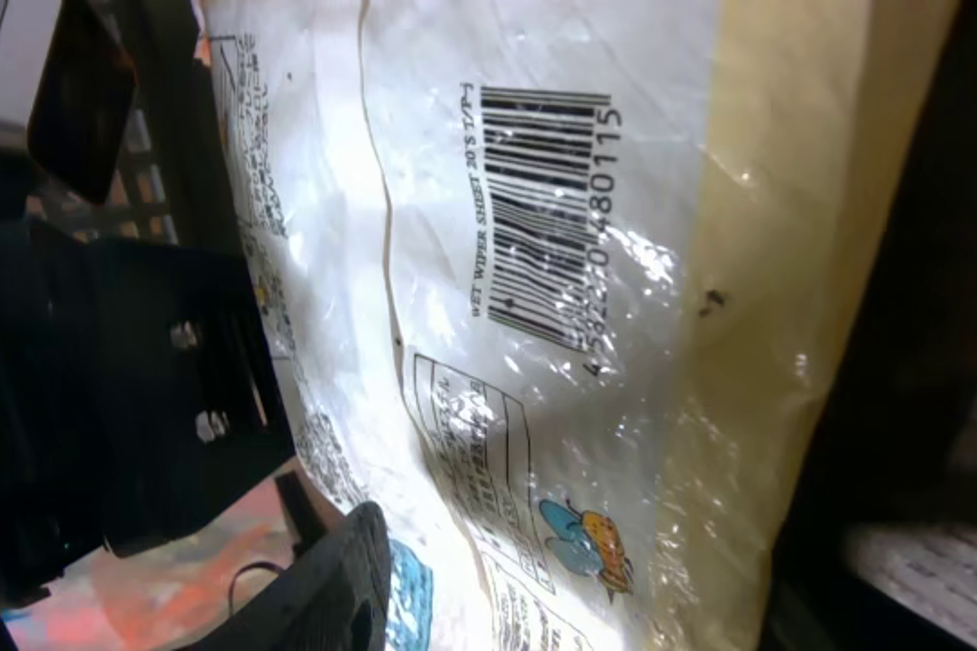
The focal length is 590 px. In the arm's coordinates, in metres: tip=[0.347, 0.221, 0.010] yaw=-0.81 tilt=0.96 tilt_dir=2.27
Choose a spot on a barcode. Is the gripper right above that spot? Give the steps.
Barcode: pixel (536, 120)
Going straight down, the gripper lands at: (532, 538)
Gap right in the picture: about 0.003 m
Gap up in the picture: about 0.064 m
Picture right, in the arm's axes = (cos(yaw), sin(yaw)) = (cos(-0.81), sin(-0.81)) = (0.689, -0.724)
Picture up, in the arm's axes = (-sin(yaw), cos(yaw)) = (0.724, 0.689)
Move = gap right * picture right + gap up * picture up = 0.003 * (0.689, -0.724) + 0.064 * (0.724, 0.689) = (0.048, 0.042) m
Target = tip + move = (0.347, 0.221) + (0.048, 0.042) = (0.395, 0.263) m
Distance to move = sqrt(0.048^2 + 0.042^2) = 0.064 m
Lined up (within 0.02 m)? 0.064 >= 0.02, so no
